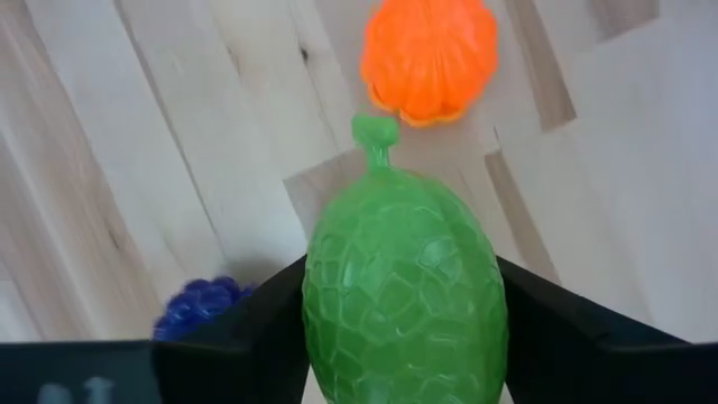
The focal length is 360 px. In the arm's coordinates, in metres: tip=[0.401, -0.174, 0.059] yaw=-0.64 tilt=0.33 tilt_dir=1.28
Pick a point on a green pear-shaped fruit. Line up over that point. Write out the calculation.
Green pear-shaped fruit: at (401, 294)
Going straight down, the gripper lands at: (395, 269)
Offset right in the picture ≈ 0.002 m
Offset up in the picture ≈ 0.003 m
Picture right, in the arm's axes = (cos(yaw), sin(yaw)) = (cos(-0.64), sin(-0.64)) = (0.802, -0.597)
Picture up, in the arm's axes = (-sin(yaw), cos(yaw)) = (0.597, 0.802)
Move = offset right × picture right + offset up × picture up = 0.002 × (0.802, -0.597) + 0.003 × (0.597, 0.802) = (0.003, 0.001) m
Target = tip + move = (0.401, -0.174) + (0.003, 0.001) = (0.404, -0.173) m
Length of the move = √(0.003² + 0.001²) = 0.003 m
Lined up before the move (within 0.02 m)? 0.003 < 0.02, so yes
